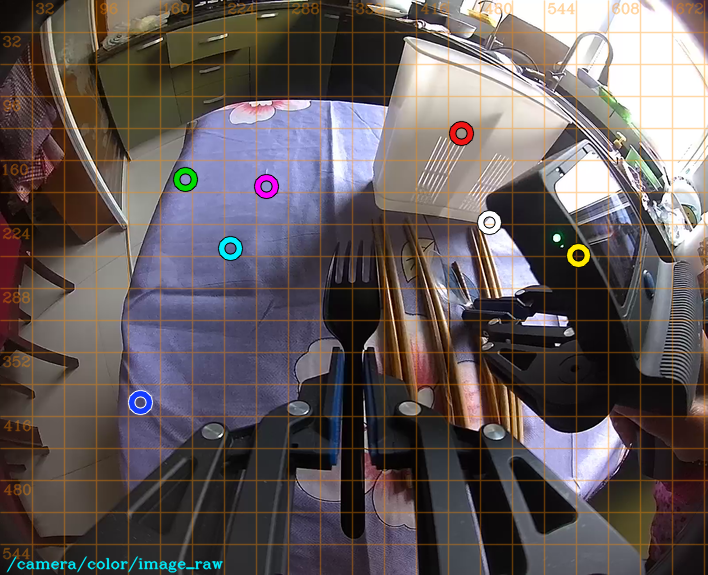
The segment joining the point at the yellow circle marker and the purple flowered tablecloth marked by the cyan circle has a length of 0.23 m.
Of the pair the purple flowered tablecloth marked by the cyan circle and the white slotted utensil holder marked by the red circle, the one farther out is the purple flowered tablecloth.
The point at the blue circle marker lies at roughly 0.14 m from the camera.
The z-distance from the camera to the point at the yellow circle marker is 0.06 m.
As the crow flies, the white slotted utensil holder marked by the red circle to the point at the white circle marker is 0.14 m.
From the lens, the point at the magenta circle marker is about 0.25 m away.
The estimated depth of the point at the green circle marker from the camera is 0.24 m.
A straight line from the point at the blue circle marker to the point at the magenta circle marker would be 0.23 m long.
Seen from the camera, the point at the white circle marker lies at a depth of 0.28 m.
